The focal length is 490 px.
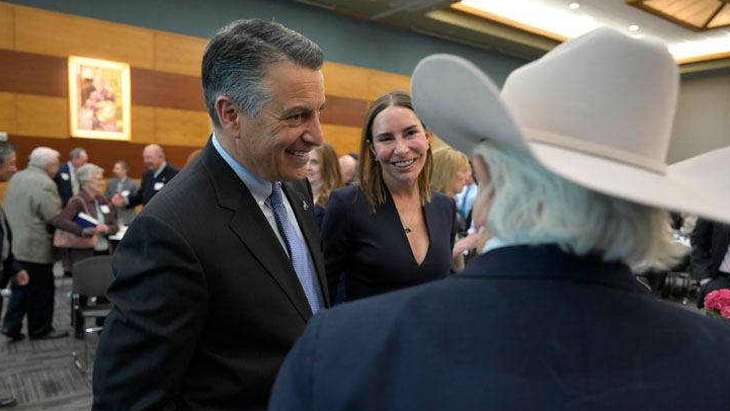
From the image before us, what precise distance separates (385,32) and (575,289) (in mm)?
10217

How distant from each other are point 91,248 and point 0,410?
192 centimetres

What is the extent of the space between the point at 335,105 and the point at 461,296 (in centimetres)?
950

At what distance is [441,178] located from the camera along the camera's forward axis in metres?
3.59

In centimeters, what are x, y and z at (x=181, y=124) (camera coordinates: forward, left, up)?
(836, 313, 139)

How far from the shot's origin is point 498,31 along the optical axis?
10.4 metres

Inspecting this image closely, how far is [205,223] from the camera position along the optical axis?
1124mm

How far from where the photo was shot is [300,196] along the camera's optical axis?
5.37 ft

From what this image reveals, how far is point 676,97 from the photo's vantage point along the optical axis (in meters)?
0.76

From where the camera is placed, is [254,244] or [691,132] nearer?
[254,244]

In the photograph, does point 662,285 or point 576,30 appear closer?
point 662,285

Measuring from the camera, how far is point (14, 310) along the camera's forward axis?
4782 millimetres

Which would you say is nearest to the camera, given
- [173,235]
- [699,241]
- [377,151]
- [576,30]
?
[173,235]

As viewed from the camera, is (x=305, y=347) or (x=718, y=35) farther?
(x=718, y=35)

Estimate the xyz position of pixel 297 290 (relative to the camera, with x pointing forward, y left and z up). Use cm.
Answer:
(125, 17, -22)

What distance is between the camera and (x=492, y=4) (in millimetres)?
9771

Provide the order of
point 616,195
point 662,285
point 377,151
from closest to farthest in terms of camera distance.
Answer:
point 616,195, point 377,151, point 662,285

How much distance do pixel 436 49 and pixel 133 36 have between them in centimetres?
617

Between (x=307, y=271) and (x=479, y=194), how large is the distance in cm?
79

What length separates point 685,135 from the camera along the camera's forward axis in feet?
44.7

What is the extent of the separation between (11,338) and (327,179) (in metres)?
3.79

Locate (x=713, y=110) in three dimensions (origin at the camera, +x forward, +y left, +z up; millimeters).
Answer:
(13037, -9360, 2543)

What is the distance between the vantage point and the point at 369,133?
2.13 m
